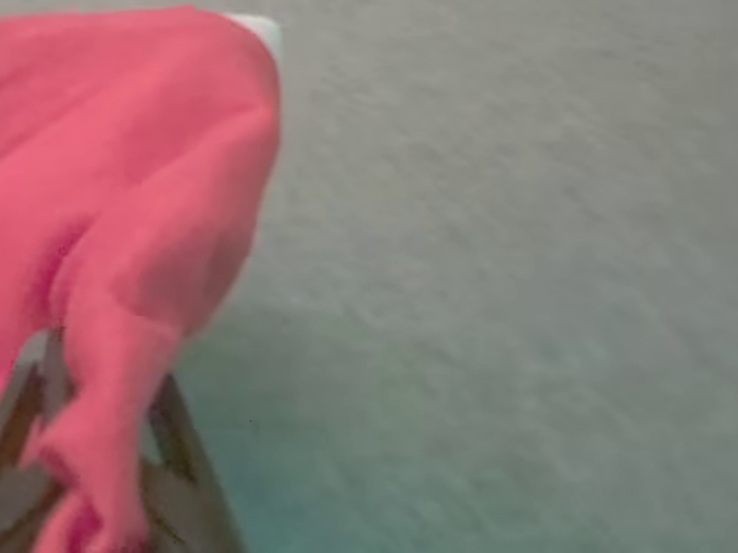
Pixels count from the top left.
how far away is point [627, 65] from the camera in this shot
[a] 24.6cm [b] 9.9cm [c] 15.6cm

a

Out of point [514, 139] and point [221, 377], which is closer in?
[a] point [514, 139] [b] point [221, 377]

b

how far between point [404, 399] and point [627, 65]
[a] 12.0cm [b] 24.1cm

a

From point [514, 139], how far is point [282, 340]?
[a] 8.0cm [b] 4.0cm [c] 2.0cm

a

